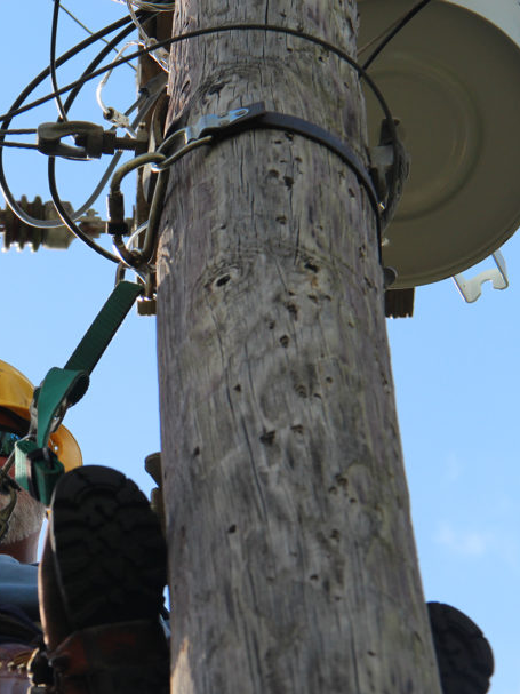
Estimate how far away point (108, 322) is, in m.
5.28
